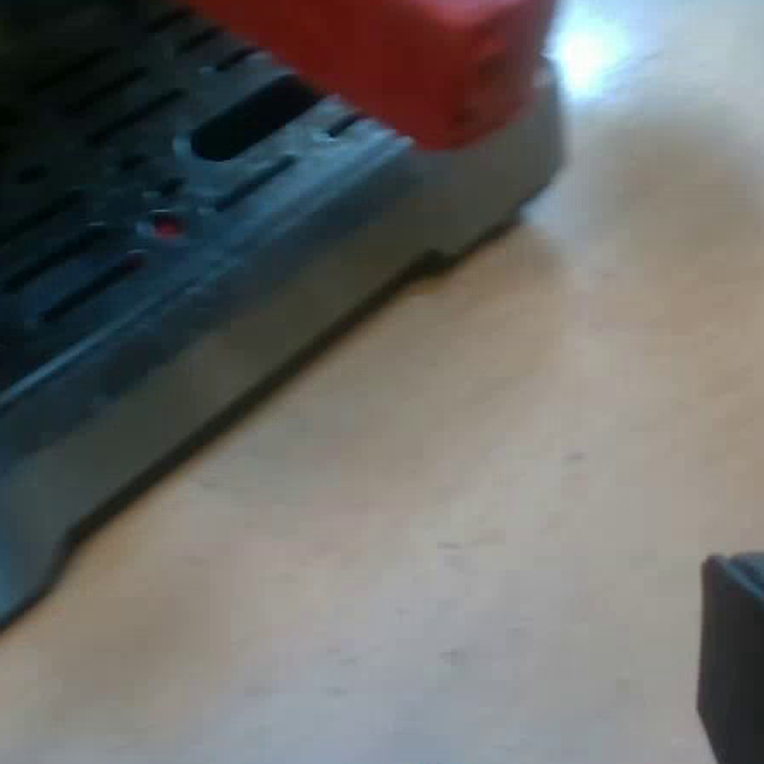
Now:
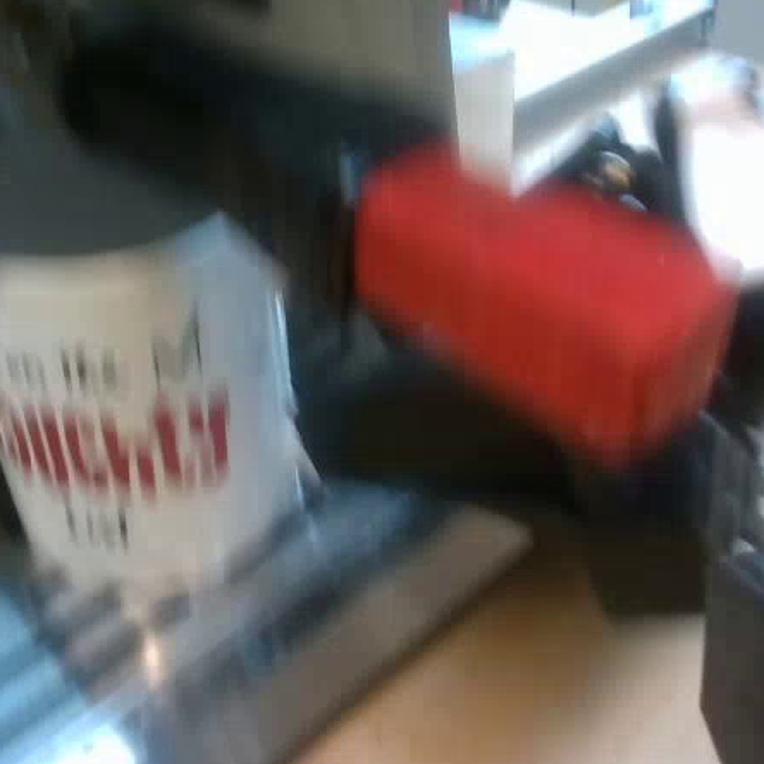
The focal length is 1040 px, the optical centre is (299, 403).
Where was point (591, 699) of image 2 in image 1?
[415, 458]
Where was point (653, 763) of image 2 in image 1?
[469, 516]
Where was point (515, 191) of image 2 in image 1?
out of view
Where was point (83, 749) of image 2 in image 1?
out of view
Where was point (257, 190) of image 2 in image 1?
out of view
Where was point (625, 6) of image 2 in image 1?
out of view
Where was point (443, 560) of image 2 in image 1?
[275, 321]
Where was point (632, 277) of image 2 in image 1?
out of view
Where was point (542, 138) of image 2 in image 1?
out of view
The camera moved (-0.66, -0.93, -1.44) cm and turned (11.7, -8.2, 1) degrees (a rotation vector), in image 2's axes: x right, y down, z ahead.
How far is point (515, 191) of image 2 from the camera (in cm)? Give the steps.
In image 1: out of view, so can't triangulate
Depth by eye ~ 13.8 cm
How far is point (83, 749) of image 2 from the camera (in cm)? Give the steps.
In image 1: out of view, so can't triangulate
Depth by eye ~ 24.1 cm
